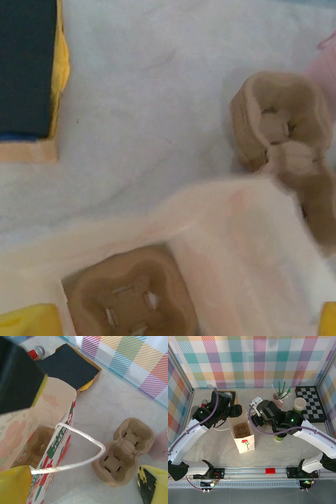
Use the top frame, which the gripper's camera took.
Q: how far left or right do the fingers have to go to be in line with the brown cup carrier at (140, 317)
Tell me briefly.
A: From here, 4.7 cm to the left.
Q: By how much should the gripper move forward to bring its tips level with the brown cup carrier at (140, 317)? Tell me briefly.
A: Roughly 19.1 cm.
